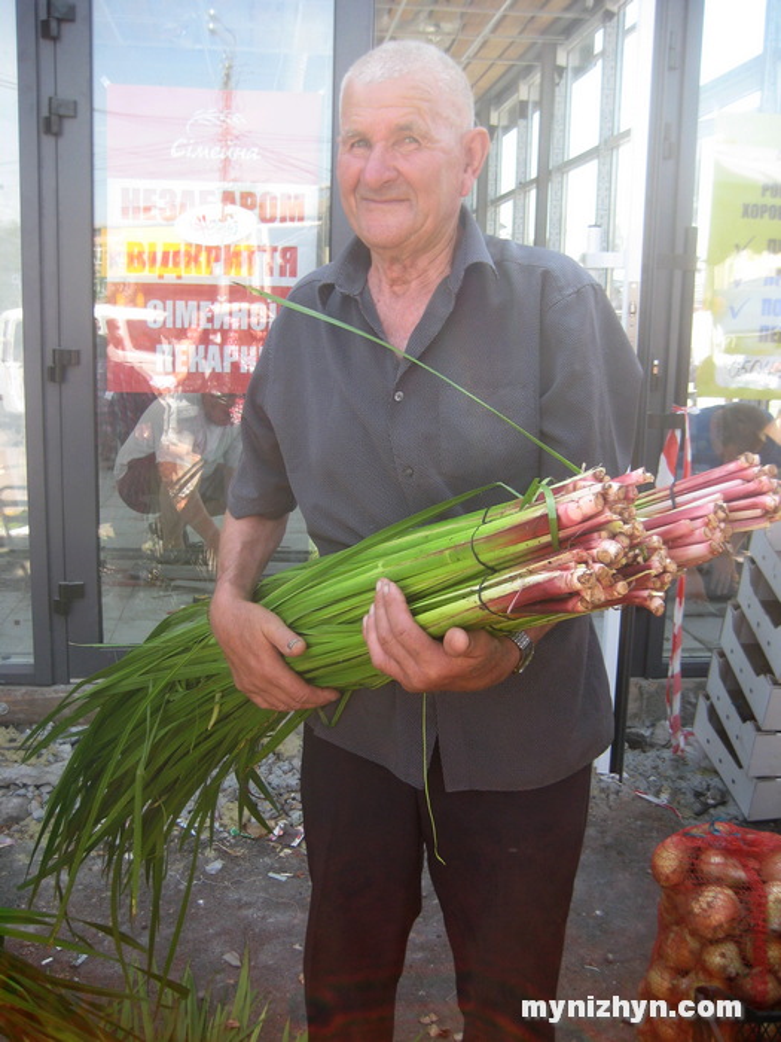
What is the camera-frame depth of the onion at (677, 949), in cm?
224.8
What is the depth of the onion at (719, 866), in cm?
228.3
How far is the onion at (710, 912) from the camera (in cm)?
218.4
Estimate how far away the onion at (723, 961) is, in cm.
213.5
